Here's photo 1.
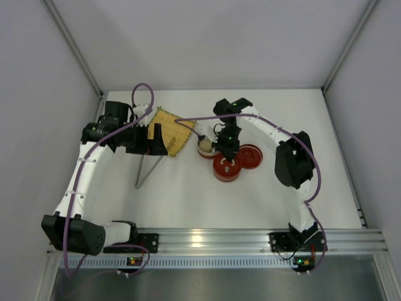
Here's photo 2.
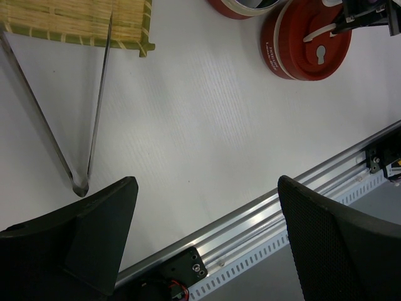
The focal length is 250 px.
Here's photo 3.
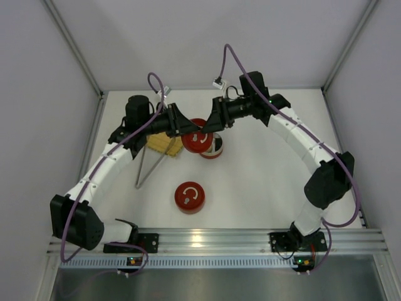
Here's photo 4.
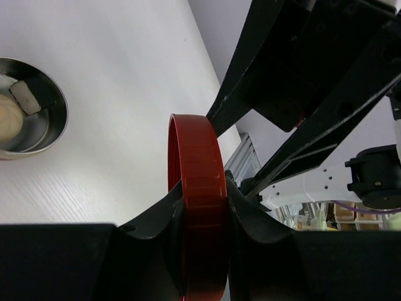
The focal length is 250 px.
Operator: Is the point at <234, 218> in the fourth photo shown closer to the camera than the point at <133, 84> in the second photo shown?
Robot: yes
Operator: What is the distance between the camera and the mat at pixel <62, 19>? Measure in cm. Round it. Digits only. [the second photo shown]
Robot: 27
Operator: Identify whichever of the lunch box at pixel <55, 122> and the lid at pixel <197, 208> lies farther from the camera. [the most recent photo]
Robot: lunch box
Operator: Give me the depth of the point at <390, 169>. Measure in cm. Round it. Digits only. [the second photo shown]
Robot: 55
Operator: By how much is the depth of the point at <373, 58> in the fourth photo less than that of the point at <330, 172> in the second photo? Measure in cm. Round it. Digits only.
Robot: 38
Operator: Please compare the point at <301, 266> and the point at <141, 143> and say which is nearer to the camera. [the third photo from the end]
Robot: point at <301, 266>
